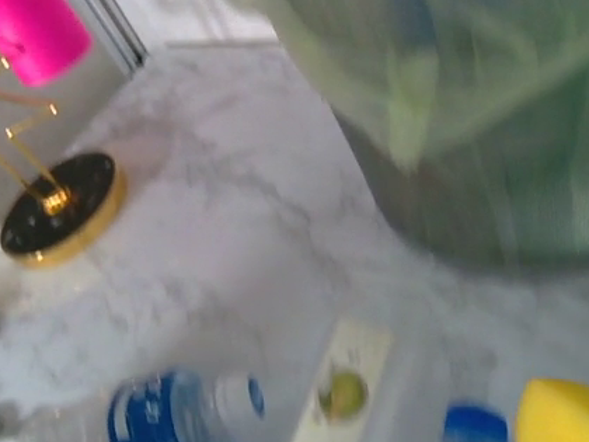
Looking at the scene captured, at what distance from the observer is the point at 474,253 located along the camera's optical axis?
1.169 ft

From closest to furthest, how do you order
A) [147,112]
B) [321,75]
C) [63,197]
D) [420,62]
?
1. [420,62]
2. [321,75]
3. [63,197]
4. [147,112]

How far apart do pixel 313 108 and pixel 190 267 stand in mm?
206

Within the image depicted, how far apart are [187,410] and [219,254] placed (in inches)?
6.71

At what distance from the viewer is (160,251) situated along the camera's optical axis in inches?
19.94

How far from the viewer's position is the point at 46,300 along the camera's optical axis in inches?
20.45

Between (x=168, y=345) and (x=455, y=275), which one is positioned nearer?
(x=455, y=275)

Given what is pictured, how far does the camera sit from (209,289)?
17.98 inches

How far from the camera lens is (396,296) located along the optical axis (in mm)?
392

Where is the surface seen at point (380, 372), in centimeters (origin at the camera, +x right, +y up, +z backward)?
(4.4, -7.9, -29.9)

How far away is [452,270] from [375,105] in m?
0.183

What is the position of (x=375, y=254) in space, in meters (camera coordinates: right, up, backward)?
(0.059, -0.025, -0.420)

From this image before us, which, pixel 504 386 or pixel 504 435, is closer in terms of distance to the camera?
pixel 504 435

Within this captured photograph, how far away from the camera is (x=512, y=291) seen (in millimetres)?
365

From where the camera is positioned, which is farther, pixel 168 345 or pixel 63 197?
pixel 63 197

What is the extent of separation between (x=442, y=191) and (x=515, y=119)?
7.7 cm

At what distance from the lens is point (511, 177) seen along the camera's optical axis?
0.288m

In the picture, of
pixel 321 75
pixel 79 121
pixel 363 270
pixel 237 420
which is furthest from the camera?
pixel 79 121

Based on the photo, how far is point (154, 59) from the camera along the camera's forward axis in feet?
2.512

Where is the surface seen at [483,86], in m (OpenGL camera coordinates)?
(0.073, 0.053, -0.221)

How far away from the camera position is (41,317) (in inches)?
19.97

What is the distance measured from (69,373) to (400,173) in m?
0.319

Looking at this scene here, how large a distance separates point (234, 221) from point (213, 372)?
144 millimetres
